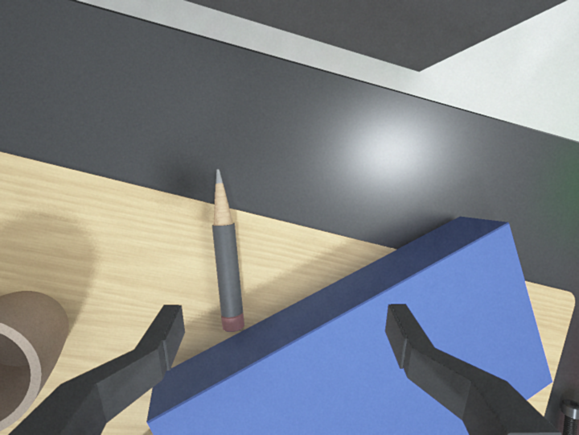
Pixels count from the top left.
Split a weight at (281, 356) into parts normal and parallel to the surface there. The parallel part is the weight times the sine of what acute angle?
0 degrees
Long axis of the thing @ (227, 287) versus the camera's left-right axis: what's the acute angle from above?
85 degrees
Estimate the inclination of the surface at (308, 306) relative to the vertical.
0 degrees
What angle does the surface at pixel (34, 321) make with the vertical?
3 degrees
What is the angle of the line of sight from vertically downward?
17 degrees
